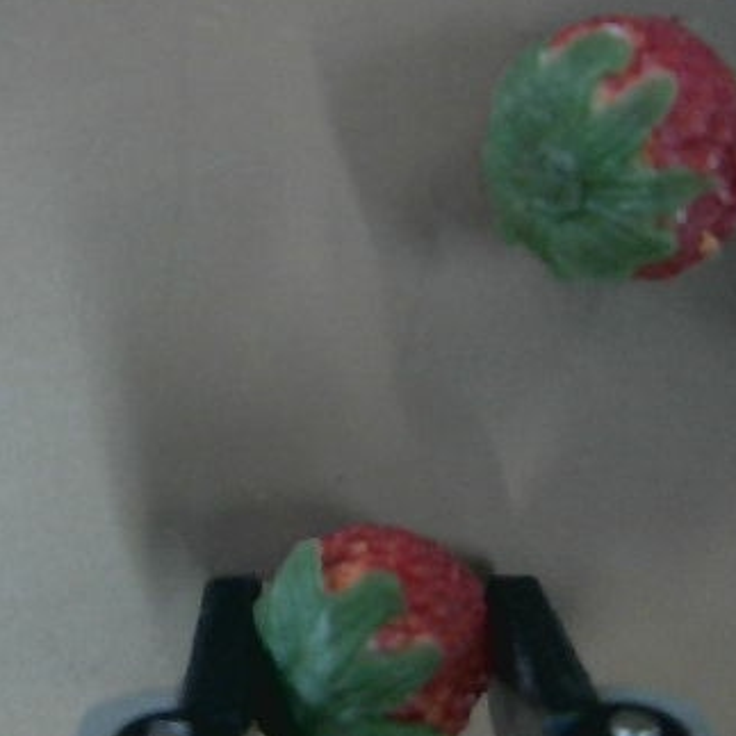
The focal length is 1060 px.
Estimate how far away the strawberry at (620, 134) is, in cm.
11.9
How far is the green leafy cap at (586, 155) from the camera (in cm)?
12.0
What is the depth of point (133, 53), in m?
0.137
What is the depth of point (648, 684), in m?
0.162
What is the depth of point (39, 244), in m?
0.140
